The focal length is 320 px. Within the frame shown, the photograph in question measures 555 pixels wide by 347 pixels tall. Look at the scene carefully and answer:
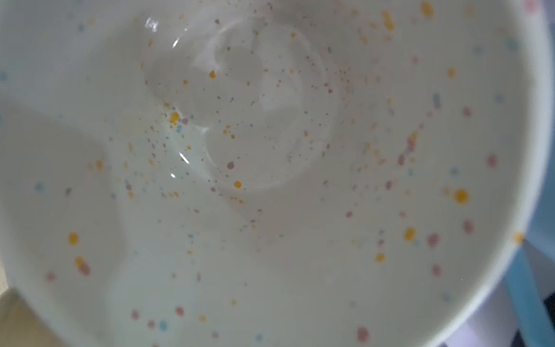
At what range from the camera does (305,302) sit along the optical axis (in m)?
0.08

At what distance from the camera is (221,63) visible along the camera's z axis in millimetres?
124

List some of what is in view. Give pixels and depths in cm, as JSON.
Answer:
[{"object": "speckled cup", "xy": [253, 131], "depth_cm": 13.3}]

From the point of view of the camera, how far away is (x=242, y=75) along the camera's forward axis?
126mm

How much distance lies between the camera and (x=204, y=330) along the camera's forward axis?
7.2 centimetres

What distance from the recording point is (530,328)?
12.8 cm

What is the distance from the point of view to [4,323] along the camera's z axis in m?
0.09

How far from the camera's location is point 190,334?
6.9 centimetres

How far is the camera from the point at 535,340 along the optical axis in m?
0.13
